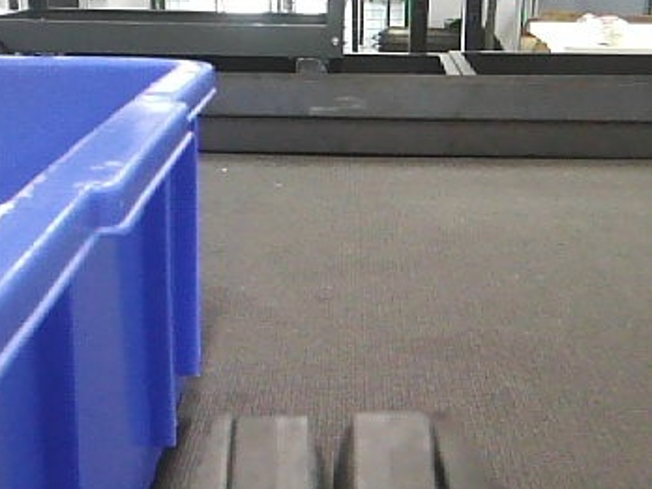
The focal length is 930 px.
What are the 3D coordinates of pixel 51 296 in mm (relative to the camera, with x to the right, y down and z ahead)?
(-63, 12, 215)

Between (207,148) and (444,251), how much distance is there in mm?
360

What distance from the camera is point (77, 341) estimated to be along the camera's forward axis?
24.9 centimetres

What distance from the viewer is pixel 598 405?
1.565 feet

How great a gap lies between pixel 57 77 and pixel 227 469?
38.1cm

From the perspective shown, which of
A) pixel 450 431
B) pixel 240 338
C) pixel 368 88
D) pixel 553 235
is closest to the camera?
pixel 450 431

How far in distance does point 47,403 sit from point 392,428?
0.513 ft

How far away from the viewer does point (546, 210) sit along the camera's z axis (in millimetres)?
790

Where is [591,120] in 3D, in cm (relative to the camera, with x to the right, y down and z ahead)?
(27.2, -12.8, 95.6)

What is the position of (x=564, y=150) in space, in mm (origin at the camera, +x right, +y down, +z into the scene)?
(244, -96, 950)

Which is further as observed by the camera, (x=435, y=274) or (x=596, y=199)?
(x=596, y=199)

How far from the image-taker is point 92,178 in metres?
0.257

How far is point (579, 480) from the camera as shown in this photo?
0.413 metres

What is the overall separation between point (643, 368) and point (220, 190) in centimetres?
43.6

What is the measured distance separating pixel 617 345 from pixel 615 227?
0.229 meters

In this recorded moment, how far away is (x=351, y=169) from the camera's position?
0.900m

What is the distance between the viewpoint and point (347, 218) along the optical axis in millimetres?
767

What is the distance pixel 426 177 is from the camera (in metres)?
0.880

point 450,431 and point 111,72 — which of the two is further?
point 111,72

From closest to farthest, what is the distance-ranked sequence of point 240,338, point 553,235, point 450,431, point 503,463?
1. point 450,431
2. point 503,463
3. point 240,338
4. point 553,235

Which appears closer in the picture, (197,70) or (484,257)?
(197,70)

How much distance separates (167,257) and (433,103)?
0.647 metres

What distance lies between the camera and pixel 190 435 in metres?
0.464
